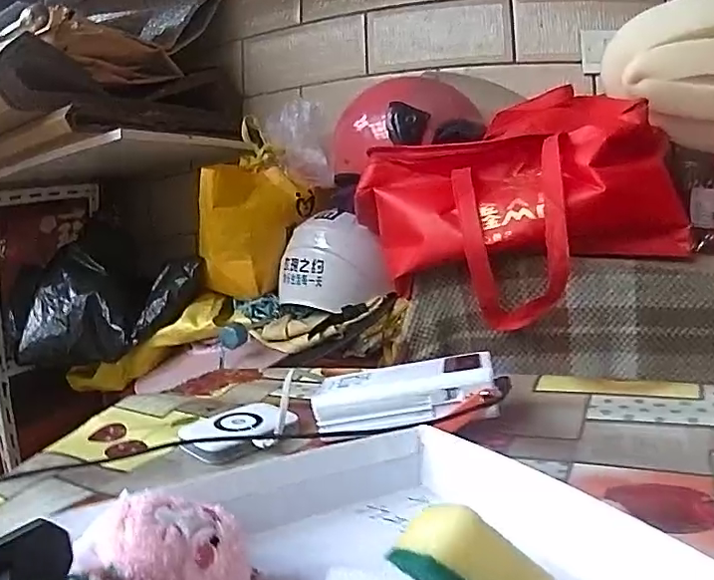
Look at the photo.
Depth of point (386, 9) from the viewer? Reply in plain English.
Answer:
The range from the camera to point (386, 9) is 110.8 cm.
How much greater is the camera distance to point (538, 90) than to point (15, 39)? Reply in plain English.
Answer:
Seen from the camera, point (538, 90) lies further off than point (15, 39) by about 28.7 cm.
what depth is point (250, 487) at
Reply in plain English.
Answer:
Relative to the camera, point (250, 487) sits at a depth of 33.7 cm.
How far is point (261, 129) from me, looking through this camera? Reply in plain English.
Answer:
The image puts point (261, 129) at a depth of 105.5 cm.
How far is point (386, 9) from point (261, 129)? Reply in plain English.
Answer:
The vector from point (386, 9) to point (261, 129) has a length of 34.2 cm.
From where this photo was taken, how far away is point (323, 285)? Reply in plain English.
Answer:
Measured from the camera, point (323, 285) is 92.3 cm away.
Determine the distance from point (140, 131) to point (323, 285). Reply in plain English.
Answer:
The Euclidean distance from point (140, 131) to point (323, 285) measures 37.2 cm.
